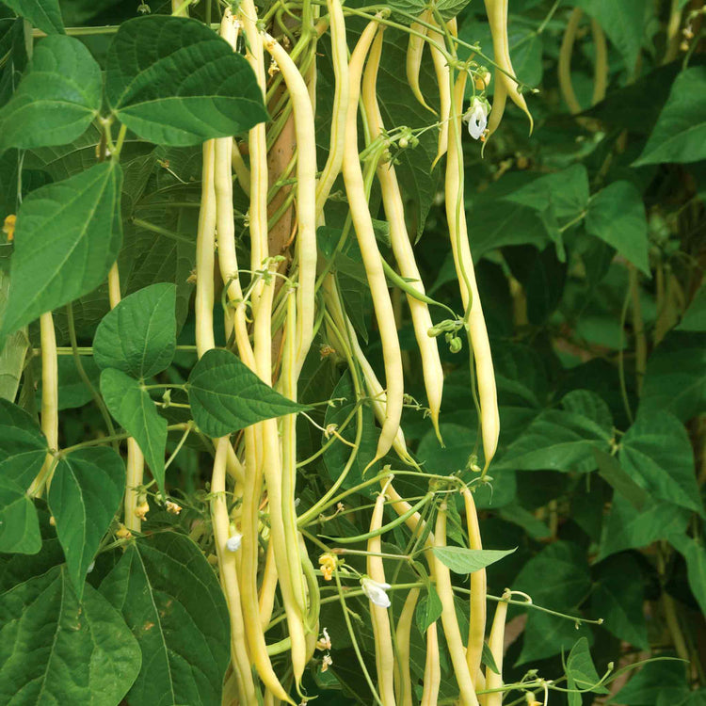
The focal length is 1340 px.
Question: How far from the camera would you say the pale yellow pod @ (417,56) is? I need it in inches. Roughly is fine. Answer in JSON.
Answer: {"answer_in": 29}

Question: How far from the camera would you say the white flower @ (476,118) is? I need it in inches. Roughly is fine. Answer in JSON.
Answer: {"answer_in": 27}

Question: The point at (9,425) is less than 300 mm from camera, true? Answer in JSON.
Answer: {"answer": false}

